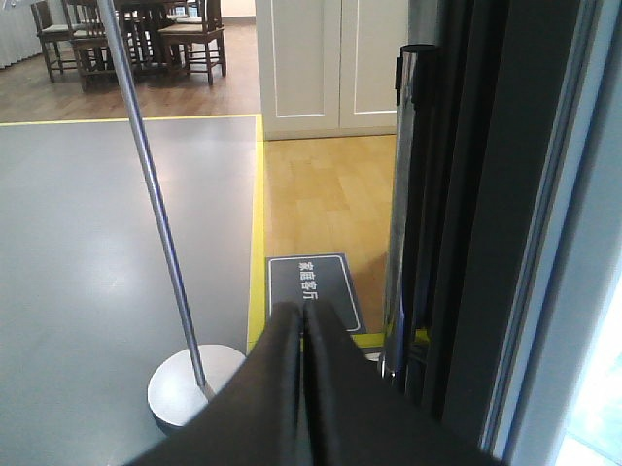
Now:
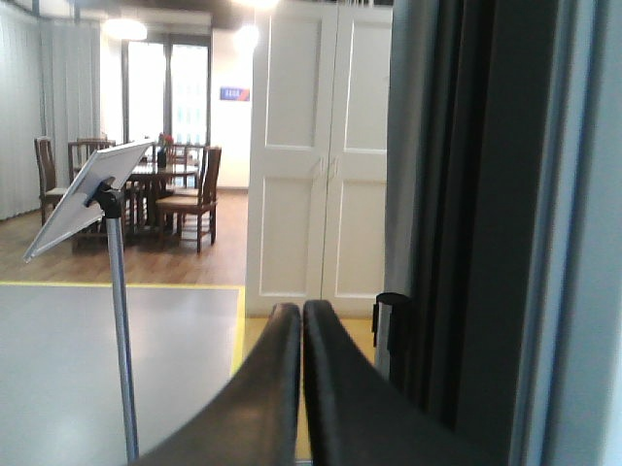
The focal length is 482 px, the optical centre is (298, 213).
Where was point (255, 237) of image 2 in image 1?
[266, 55]
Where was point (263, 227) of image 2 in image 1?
[274, 43]
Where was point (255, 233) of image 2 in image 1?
[266, 50]
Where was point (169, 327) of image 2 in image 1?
[190, 153]
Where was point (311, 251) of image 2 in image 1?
[327, 67]
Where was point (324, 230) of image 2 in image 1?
[340, 42]
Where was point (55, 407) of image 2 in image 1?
[93, 223]
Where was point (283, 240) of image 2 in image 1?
[296, 56]
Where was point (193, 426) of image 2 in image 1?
on the gripper
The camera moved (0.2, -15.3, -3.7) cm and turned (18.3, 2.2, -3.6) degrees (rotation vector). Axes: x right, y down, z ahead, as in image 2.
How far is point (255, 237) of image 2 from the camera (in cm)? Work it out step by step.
Match in image 1: (266, 55)
Lens distortion: small
Corrected for the turn = (266, 55) rotated by (-18.3, -2.2, 3.6) degrees = (254, 212)
Disparity in y = 212 - 237 = -25 px
Pixels from centre = 212 - 213 = -1 px
Depth = (focal length · move down - pixels from centre · move ahead) / disparity = (482 · (-15.3) - (-1) · (-3.7)) / (-25) = (-7374.6 - 3.7) / (-25) = -7378.3 / (-25) = 295.1 cm
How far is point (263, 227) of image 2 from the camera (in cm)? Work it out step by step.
Match in image 1: (274, 43)
Lens distortion: small
Corrected for the turn = (274, 43) rotated by (-18.3, -2.2, 3.6) degrees = (263, 202)
Disparity in y = 202 - 227 = -25 px
Pixels from centre = 202 - 213 = -11 px
Depth = (focal length · move down - pixels from centre · move ahead) / disparity = (482 · (-15.3) - (-11) · (-3.7)) / (-25) = (-7374.6 - 40.7) / (-25) = -7415.3 / (-25) = 296.6 cm
